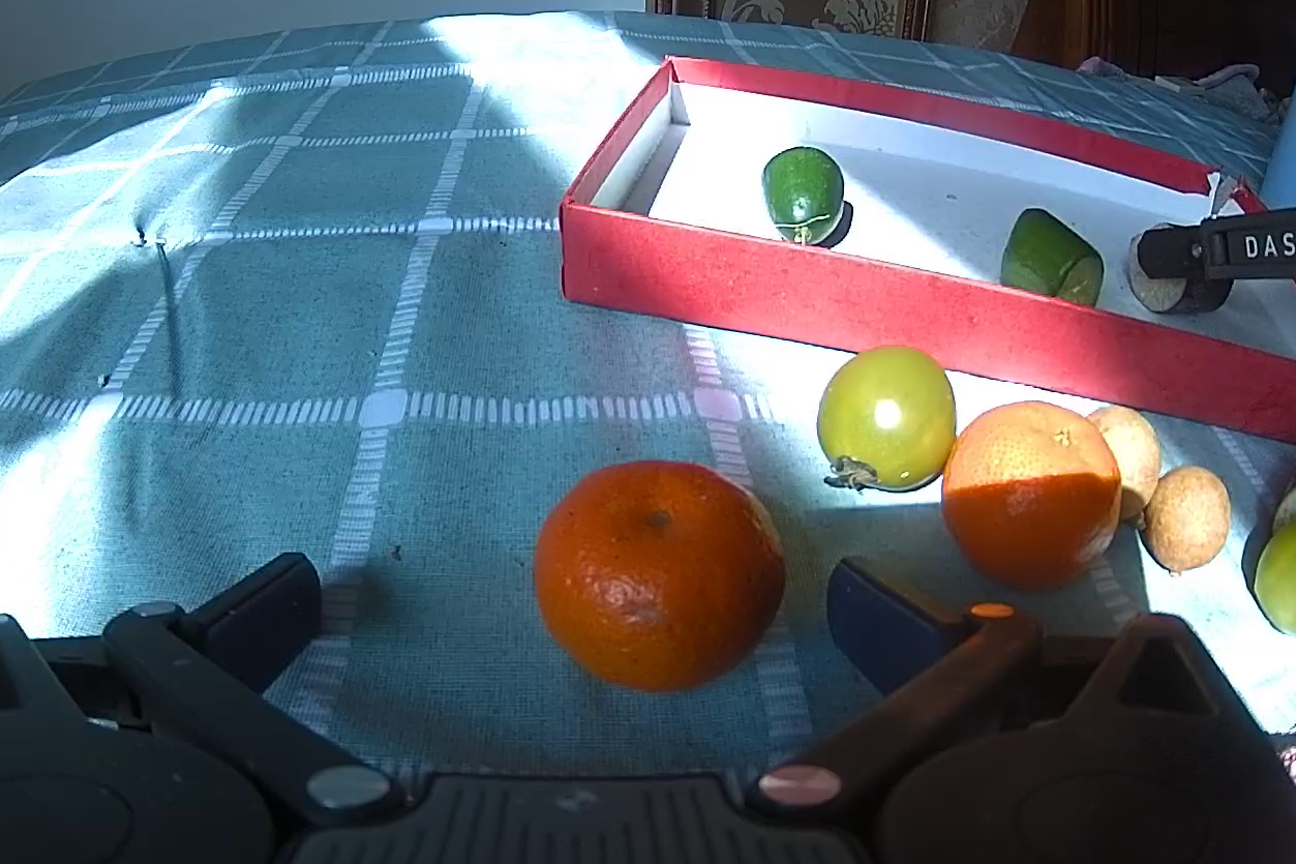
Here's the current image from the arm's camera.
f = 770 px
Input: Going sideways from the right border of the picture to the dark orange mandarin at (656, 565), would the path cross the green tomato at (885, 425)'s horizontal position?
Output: yes
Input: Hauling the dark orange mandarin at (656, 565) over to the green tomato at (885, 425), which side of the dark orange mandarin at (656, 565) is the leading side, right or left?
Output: right
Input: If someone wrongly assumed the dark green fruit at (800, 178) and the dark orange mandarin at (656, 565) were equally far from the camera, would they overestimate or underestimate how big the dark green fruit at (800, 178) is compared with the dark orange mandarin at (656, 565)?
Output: underestimate
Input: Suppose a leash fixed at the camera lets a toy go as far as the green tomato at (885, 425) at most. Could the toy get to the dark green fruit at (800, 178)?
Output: no
